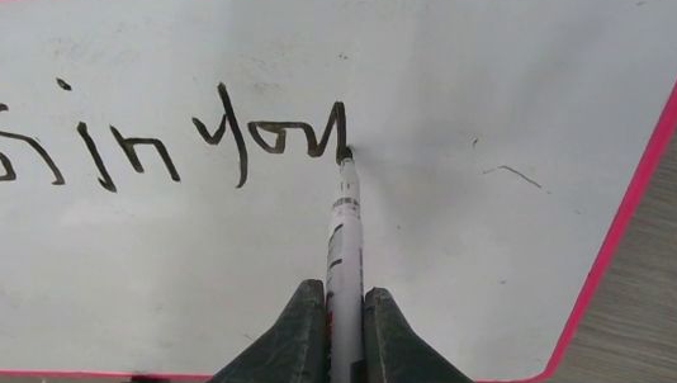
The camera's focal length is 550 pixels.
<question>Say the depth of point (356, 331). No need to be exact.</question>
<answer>I'd say 0.12 metres.</answer>
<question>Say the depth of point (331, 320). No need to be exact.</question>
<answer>I'd say 0.12 metres.</answer>
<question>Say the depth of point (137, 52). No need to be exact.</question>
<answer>I'd say 0.17 metres.</answer>
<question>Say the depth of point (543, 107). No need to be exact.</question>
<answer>I'd say 0.17 metres.</answer>
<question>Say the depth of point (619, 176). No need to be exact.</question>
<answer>I'd say 0.19 metres.</answer>
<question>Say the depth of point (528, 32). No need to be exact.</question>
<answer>I'd say 0.15 metres.</answer>
